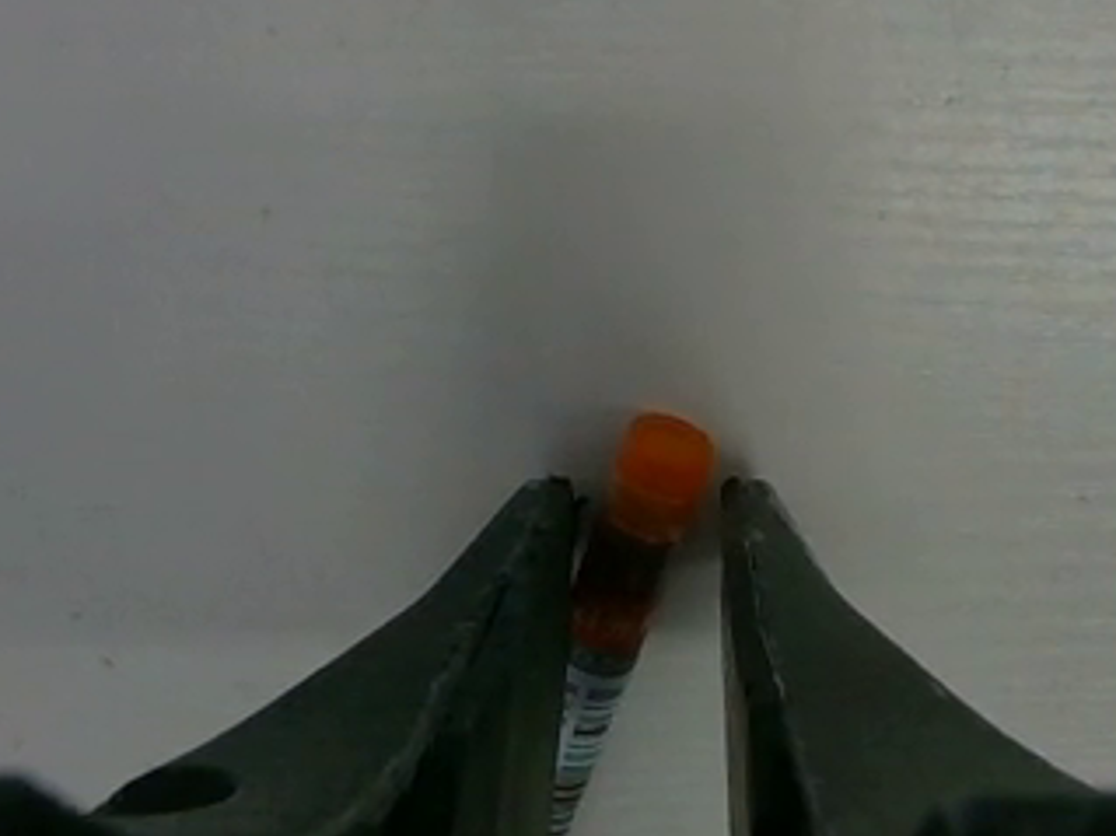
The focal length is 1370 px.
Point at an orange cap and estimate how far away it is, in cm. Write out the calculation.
Pixel: (662, 470)
Opposite edges: (635, 537), (682, 420)
Span in pixels = √((682 − 635)² + (537 − 420)²) = 126 px
True span ≈ 1.3 cm
Distance = focal length × true span / span in pixels = 1370 × 1.3 / 126 = 14.1 cm
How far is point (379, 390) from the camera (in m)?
0.143
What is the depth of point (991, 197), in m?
0.135
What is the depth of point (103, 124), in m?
0.132
